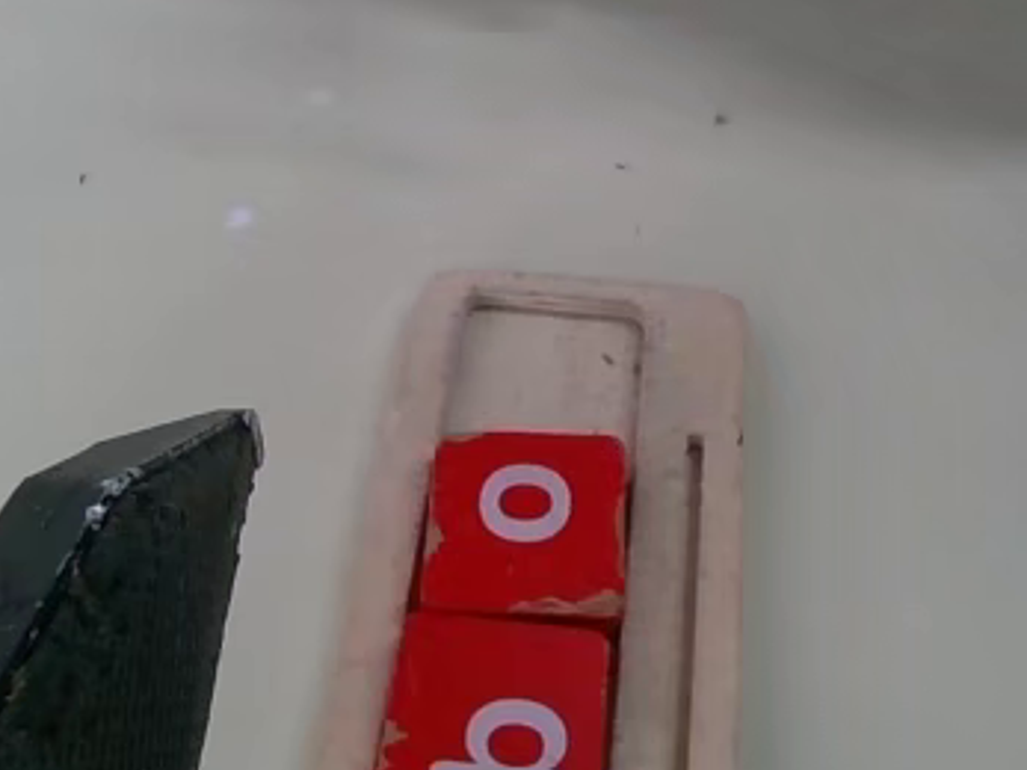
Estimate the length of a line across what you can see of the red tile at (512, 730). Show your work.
Real size: about 3.1 cm
Endpoints: (385, 719), (606, 739)
Size in pixels = sqrt((606 - 385)^2 + (739 - 719)^2) = 222 px
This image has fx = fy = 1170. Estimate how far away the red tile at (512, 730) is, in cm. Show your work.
Depth = focal length * real size / size in pixels = 1170 * 3.1 / 222 = 16.3 cm
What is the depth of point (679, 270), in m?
0.22
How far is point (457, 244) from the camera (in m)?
0.23
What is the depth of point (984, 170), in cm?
23.6
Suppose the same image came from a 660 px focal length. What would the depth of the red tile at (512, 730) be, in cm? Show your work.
Depth = focal length * real size / size in pixels = 660 * 3.1 / 222 = 9.2 cm
